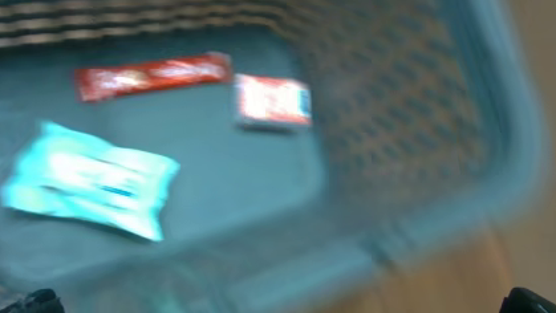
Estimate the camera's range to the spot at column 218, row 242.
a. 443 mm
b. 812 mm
a
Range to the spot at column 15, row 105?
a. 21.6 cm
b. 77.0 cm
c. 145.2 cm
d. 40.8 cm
d
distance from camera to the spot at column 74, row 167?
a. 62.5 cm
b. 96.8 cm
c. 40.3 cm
c
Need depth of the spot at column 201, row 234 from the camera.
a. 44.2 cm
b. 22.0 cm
a
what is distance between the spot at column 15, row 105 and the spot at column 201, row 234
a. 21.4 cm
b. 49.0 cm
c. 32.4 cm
a
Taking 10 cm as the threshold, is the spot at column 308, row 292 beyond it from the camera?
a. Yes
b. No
a
